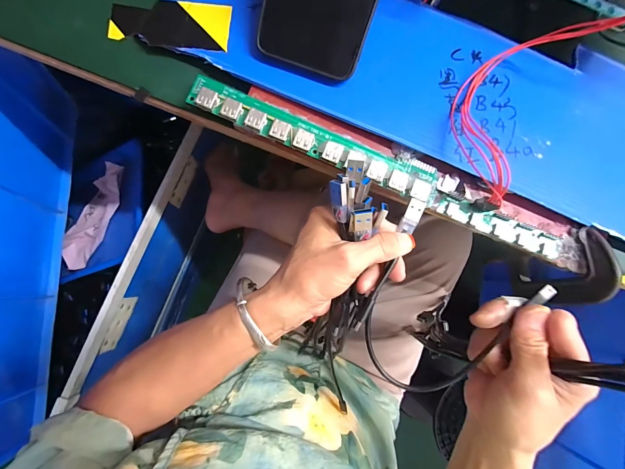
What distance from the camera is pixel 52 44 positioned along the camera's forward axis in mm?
228

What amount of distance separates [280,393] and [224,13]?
0.37m

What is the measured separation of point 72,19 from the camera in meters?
0.23

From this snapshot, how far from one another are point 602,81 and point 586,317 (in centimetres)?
34.2

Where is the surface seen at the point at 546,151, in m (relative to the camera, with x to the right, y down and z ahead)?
(0.182, -0.065, 0.243)

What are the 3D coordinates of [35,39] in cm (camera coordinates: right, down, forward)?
(-21.8, -15.3, 22.6)

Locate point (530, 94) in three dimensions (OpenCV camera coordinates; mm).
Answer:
(174, -112, 248)

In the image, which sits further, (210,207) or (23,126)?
(210,207)

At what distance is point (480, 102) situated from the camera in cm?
24.4

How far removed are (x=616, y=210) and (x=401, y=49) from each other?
0.22 metres

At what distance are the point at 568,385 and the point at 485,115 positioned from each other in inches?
7.71

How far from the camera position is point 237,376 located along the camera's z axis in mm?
346

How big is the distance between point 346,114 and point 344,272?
0.12 m

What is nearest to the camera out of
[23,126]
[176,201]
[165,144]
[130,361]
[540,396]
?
[540,396]

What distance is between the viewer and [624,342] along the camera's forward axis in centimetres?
41.3

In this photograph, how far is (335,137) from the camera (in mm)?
235

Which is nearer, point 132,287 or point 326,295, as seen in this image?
point 326,295

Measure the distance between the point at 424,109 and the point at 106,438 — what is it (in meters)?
0.34

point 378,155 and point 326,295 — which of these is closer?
point 326,295

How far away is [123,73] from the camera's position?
0.23 metres

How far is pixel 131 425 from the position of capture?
0.23 meters

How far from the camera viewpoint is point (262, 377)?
1.139ft

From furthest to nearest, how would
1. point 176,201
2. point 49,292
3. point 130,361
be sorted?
point 176,201 > point 49,292 > point 130,361
